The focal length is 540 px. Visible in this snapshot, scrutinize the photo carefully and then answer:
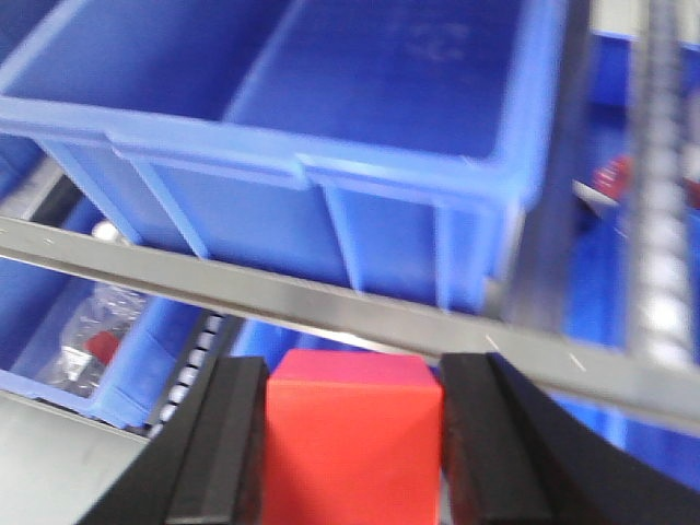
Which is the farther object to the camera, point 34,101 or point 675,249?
point 675,249

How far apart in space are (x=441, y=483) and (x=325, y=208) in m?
0.248

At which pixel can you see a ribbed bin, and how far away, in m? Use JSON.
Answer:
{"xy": [329, 98], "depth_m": 0.565}

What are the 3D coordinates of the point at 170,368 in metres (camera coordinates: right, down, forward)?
(-0.342, 0.235, 1.041)

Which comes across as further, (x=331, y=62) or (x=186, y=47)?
(x=331, y=62)

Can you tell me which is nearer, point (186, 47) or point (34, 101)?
point (34, 101)

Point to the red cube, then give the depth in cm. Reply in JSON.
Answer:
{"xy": [352, 448], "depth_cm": 10.7}

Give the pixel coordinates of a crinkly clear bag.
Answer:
[93, 329]

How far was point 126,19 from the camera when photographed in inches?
17.86

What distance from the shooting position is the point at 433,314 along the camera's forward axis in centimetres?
38.8

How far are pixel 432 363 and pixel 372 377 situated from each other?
0.324 metres

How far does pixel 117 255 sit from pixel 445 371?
44.4 centimetres

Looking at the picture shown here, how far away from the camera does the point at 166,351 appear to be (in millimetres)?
1020

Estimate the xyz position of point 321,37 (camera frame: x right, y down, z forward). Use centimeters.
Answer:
(-3.2, -23.9, 62.5)

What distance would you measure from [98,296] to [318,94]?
2.533 feet

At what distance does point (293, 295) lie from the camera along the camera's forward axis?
1.435 feet

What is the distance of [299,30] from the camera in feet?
2.092

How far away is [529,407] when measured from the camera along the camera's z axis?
90 millimetres

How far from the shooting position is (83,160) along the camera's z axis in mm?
391

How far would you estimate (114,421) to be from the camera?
0.945 metres
